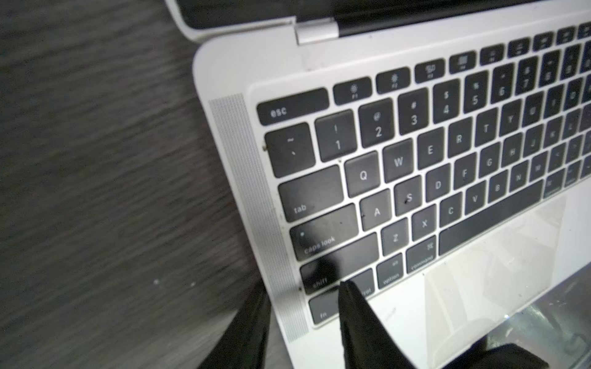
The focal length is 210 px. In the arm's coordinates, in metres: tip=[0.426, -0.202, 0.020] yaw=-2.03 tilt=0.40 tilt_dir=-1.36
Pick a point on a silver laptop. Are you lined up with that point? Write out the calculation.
Silver laptop: pixel (401, 123)
Where the gripper would land: (301, 293)
Offset right in the image ≈ 0.043 m
Offset up in the image ≈ 0.071 m
Image right, in the arm's axes = (cos(yaw), sin(yaw)) = (cos(-2.03), sin(-2.03)) = (-0.443, -0.896)
Image up, in the arm's axes = (-sin(yaw), cos(yaw)) = (0.896, -0.443)
Move = offset right * image right + offset up * image up = 0.043 * (-0.443, -0.896) + 0.071 * (0.896, -0.443) = (0.045, -0.070) m
Goal = tip + move = (0.426, -0.202) + (0.045, -0.070) = (0.471, -0.272) m
Length of the move = sqrt(0.045^2 + (-0.070)^2) = 0.083 m
Lined up (within 0.02 m)? 0.083 >= 0.02, so no
